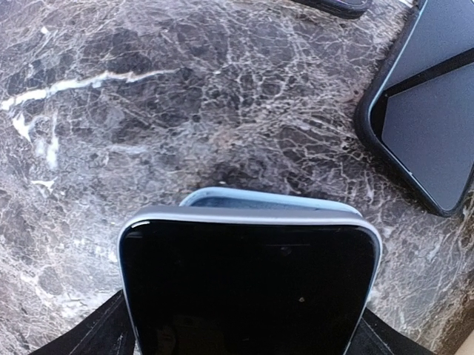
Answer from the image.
Fingertips to the phone case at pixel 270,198, what's the distance? Answer in a sentence.
Answer: The phone case sits 47mm from the gripper's fingertips.
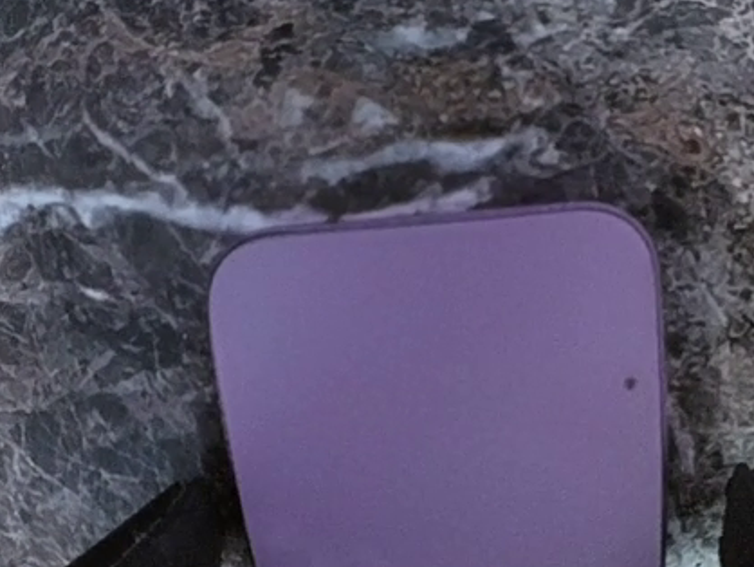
Fingertips to the purple phone, what's the distance? Answer in a sentence.
Answer: The purple phone sits 20mm from the gripper's fingertips.
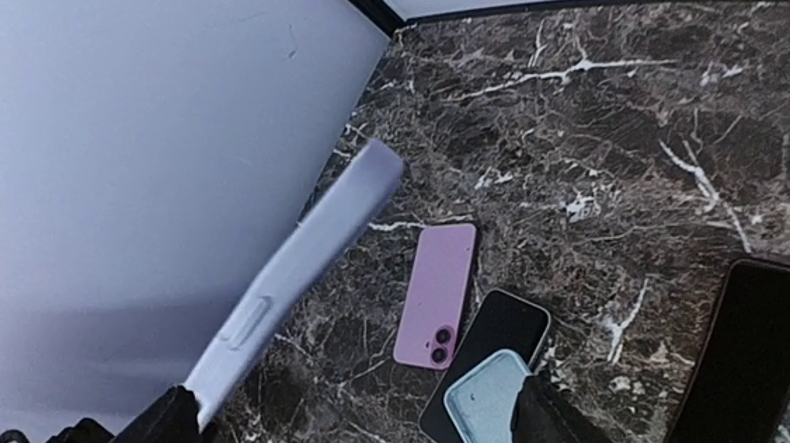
Fingertips to the pink phone at pixel 437,295, what's the distance? Answer in a sentence.
Answer: The pink phone at pixel 437,295 sits 370mm from the gripper's fingertips.
